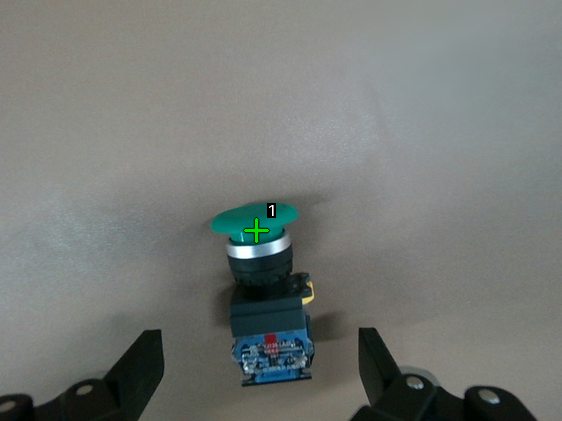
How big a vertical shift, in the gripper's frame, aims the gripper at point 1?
Up: 0.054 metres

